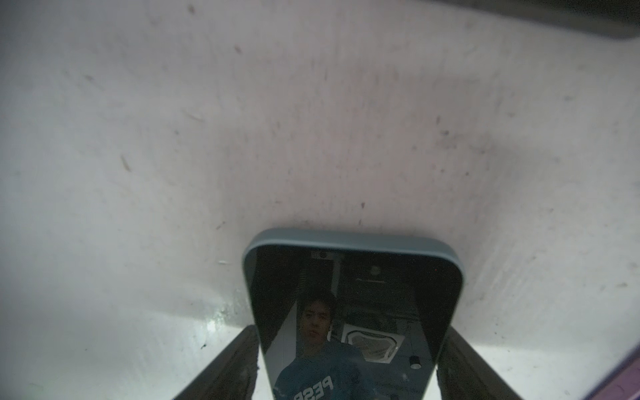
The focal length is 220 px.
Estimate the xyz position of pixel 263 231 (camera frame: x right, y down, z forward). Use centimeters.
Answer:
(-2.6, 0.7, 7.5)

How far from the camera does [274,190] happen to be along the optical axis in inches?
2.77

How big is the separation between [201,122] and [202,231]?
3.6 centimetres

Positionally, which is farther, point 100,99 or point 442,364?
point 442,364

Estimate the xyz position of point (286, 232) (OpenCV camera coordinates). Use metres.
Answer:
(-0.018, 0.007, 0.073)

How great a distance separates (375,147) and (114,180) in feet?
0.272

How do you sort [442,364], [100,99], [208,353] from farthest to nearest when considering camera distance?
[208,353], [442,364], [100,99]

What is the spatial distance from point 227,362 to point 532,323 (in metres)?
0.115

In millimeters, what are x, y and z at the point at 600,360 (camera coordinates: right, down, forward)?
(113, 61, 97)

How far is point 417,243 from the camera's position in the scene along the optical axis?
0.072 m

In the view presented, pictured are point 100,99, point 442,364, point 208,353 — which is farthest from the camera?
point 208,353

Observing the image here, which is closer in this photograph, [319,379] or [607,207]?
[607,207]

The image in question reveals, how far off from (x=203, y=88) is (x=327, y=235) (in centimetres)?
5.1

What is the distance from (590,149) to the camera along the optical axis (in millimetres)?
60

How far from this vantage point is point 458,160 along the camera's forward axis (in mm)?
63

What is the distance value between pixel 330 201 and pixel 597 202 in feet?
0.260

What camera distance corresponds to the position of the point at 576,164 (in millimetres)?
62

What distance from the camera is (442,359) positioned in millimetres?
88

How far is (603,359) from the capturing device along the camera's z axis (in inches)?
3.80

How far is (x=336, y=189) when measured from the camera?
69 millimetres

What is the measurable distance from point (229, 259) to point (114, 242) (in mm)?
42

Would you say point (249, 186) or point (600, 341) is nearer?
point (249, 186)

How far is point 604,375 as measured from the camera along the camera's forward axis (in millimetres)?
101
